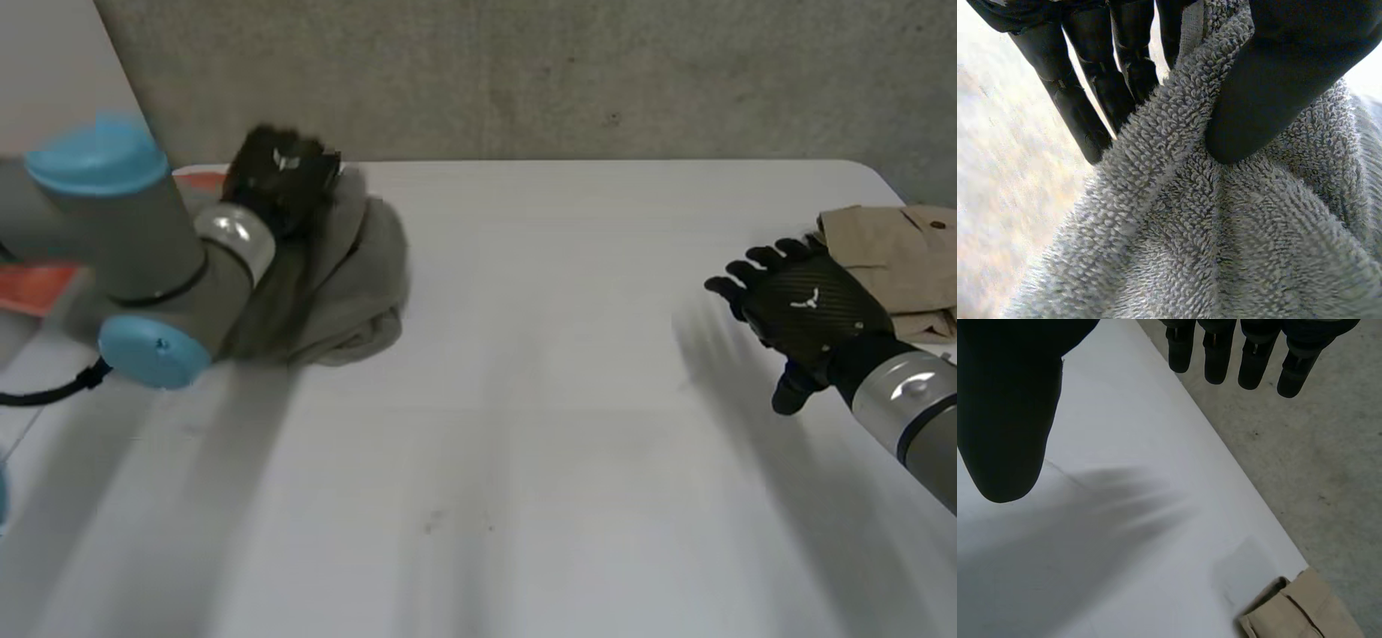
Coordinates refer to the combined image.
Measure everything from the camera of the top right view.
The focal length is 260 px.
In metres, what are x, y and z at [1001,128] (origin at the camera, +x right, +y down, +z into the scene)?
(-0.294, -0.058, 0.450)

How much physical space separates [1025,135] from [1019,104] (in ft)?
0.183

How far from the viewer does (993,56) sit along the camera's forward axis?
1.450ft

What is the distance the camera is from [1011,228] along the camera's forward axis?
0.462m

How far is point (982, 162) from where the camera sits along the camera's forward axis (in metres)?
0.443

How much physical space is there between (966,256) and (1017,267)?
0.268ft

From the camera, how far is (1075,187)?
19.51 inches

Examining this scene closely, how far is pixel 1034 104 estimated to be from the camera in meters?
0.466

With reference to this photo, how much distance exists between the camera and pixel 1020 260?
469 millimetres

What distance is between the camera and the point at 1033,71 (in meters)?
0.463

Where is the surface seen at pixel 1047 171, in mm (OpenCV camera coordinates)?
(-226, 18, 478)

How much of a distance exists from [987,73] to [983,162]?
0.152 m

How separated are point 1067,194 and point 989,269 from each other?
18.1cm

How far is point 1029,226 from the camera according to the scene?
47.1cm
